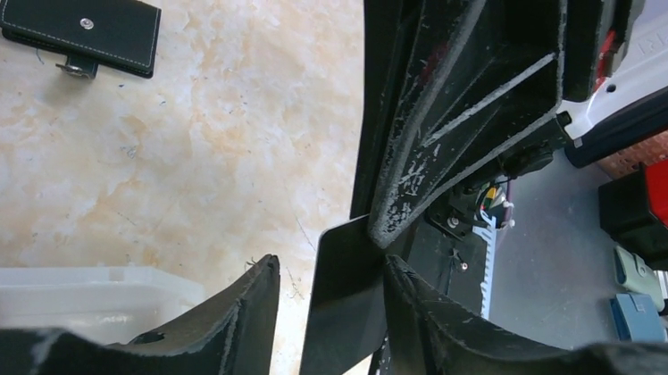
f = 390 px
Horizontally, is the gripper to the left or right of the card holder at (101,31) in the frame?
(A) right (B) left
-> (A) right
quick one: in the image, would the card holder at (101,31) go down or up to get to the pale plastic box at (109,303)?
(A) down (B) up
-> (A) down
gripper goes 95 millimeters forward, fingertips short of the pale plastic box at (109,303)?
(A) No (B) Yes
-> (A) No
In this photo, is the pale plastic box at (109,303) on the right or the left side of the gripper?
(A) right (B) left
-> (B) left
